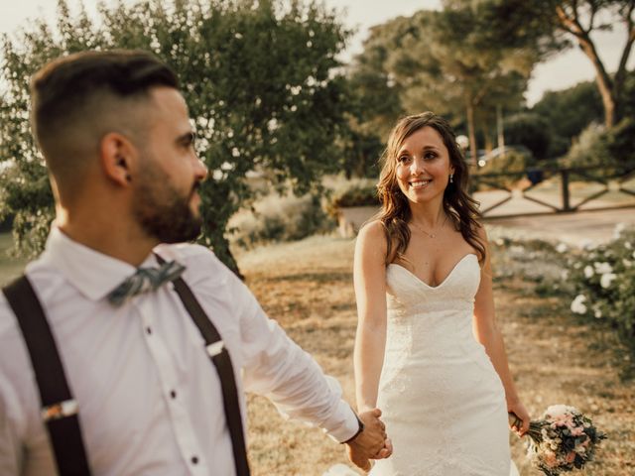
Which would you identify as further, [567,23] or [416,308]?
[567,23]

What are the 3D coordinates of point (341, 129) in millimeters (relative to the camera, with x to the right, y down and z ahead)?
(532, -2377, 12070)

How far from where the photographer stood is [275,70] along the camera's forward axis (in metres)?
11.0

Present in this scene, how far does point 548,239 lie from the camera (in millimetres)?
13398

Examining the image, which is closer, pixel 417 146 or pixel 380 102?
pixel 417 146

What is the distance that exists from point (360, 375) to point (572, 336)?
5.77 metres

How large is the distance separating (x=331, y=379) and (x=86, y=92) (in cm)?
138

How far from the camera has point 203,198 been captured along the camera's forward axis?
10.3m

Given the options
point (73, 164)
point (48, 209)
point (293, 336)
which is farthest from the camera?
point (48, 209)

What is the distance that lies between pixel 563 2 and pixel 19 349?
2530 cm

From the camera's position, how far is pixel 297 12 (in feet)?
37.2

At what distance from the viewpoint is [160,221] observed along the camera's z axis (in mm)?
1414

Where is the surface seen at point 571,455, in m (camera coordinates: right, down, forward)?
(1.32, 1.13, 2.87)

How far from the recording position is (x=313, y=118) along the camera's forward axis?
11664 mm

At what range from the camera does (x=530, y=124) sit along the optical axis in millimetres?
49781

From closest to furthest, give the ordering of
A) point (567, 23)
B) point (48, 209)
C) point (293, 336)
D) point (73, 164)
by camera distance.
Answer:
point (73, 164)
point (293, 336)
point (48, 209)
point (567, 23)

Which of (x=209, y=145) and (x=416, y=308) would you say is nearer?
(x=416, y=308)

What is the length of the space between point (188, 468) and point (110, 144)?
811 millimetres

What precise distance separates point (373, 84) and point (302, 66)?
28.4 meters

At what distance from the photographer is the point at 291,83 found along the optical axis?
11.2 m

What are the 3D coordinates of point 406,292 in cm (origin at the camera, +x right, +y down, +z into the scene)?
(45, 28, 282)

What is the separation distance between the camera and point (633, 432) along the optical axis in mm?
4805

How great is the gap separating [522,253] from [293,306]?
543 cm
